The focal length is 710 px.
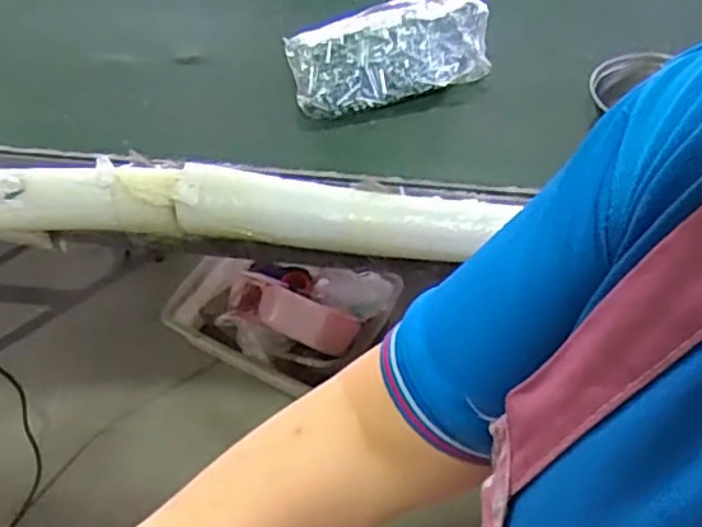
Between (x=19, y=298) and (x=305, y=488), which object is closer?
(x=305, y=488)

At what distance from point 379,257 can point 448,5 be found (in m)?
0.382

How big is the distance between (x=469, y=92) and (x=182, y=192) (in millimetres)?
403

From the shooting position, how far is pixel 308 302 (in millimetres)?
1669

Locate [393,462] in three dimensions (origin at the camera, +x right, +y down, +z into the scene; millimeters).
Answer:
(21, 100, 355)

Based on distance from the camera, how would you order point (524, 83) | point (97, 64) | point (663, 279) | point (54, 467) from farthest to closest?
point (54, 467), point (97, 64), point (524, 83), point (663, 279)

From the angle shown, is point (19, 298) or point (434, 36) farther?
point (19, 298)

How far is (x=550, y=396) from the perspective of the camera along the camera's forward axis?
0.252 metres

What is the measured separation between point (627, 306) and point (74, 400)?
1.675 meters

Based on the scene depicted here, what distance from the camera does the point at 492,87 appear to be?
0.944 metres

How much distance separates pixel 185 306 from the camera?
184.7 cm

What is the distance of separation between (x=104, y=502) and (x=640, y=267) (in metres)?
1.556

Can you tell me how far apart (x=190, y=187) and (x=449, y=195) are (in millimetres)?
300

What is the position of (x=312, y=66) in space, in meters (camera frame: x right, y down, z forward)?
(-0.052, -0.262, 0.946)

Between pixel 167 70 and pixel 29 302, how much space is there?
1287mm

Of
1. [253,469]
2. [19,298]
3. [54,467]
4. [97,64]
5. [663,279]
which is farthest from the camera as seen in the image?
[19,298]

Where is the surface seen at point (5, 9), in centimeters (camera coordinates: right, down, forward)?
(-55.8, -41.0, 116.0)

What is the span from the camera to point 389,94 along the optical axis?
0.938 m

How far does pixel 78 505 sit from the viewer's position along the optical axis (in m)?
1.547

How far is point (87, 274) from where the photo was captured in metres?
2.126

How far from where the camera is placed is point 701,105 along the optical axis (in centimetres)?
23.5

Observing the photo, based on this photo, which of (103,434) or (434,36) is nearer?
(434,36)

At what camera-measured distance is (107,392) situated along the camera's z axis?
5.697 feet
